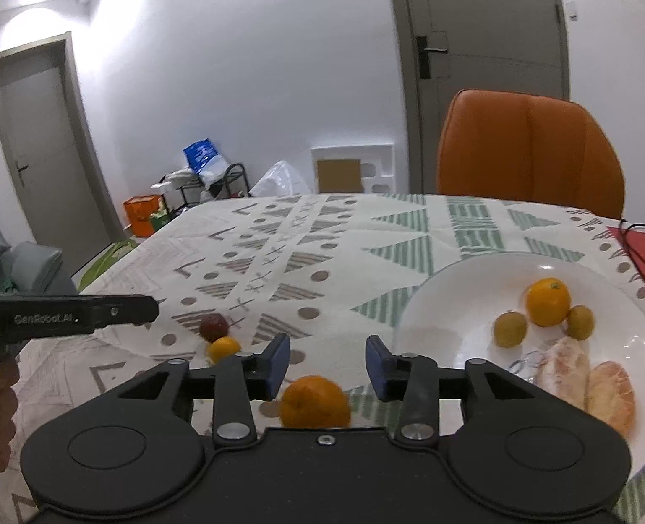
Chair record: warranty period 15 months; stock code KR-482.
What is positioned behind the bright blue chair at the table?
The chair is orange-brown, not blue.
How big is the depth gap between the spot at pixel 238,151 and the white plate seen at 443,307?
Approximately 161.3 centimeters
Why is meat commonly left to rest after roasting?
Resting helps the meat retain its juices when it is carved.
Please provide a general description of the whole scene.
A black robotic gripper reaches over a table covered with a patterned cloth, on which there are several fruits and a plate holding more fruit. A chair stands at the far side of the table. In the background are white walls, grey doors and assorted household items near the wall.
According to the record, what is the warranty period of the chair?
15 months
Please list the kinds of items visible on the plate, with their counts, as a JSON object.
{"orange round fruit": 1, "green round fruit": 2, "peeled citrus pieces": 2}
